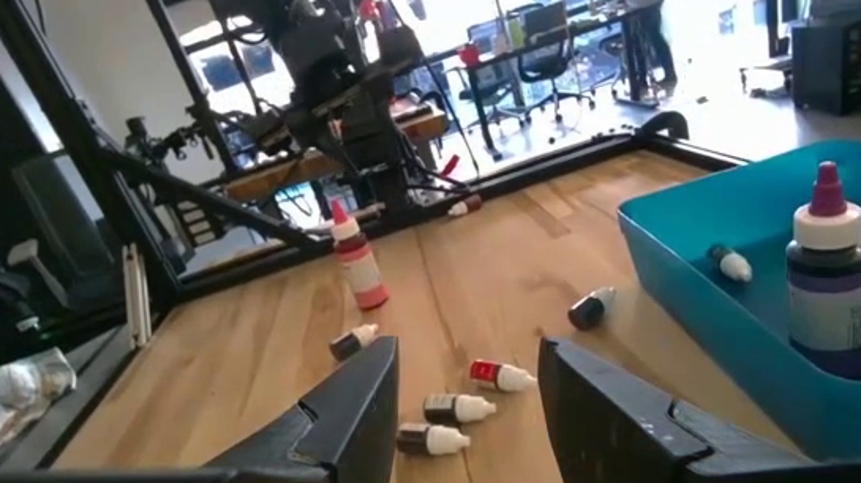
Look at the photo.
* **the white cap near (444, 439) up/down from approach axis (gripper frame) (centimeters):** down 15
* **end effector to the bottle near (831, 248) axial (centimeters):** 14
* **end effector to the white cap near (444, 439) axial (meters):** 0.17
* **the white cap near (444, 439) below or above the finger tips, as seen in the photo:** below
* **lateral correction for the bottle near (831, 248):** right
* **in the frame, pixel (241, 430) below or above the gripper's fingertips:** below
